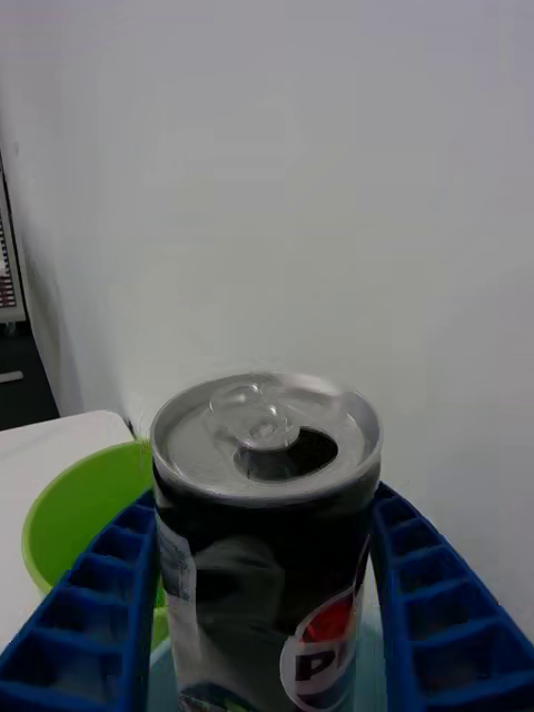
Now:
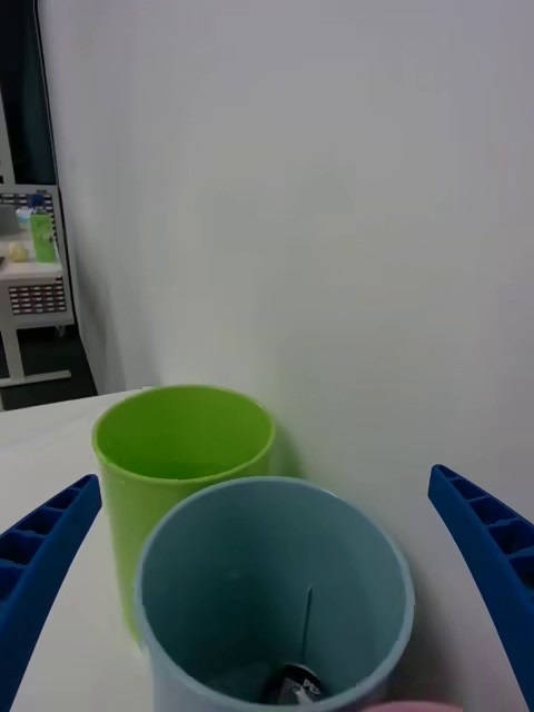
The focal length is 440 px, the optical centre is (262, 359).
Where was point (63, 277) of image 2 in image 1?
[12, 269]
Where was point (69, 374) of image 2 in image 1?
[21, 375]
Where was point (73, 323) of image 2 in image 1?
[25, 319]
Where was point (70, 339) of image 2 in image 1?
[22, 337]
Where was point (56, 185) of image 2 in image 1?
[1, 171]
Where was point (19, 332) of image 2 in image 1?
out of view
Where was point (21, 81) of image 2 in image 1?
out of view
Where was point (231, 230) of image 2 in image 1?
[205, 245]
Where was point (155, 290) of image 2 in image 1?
[111, 300]
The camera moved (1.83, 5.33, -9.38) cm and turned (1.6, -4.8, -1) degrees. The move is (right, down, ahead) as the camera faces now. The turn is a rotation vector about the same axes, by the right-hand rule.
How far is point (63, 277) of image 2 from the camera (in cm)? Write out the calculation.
Match in image 1: (12, 269)
Lens distortion: small
Without the rotation = (12, 269) rotated by (-1.6, 4.8, 1) degrees = (61, 281)
Shift in y = 281 - 277 = 4 px, too small to triangulate
Depth by eye ≈ 331.5 cm
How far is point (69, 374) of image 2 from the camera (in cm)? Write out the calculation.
Match in image 1: (21, 375)
Lens distortion: small
Without the rotation = (21, 375) rotated by (-1.6, 4.8, 1) degrees = (66, 383)
Shift in y = 383 - 374 = 9 px, too small to triangulate
Depth by eye ≈ 279.4 cm
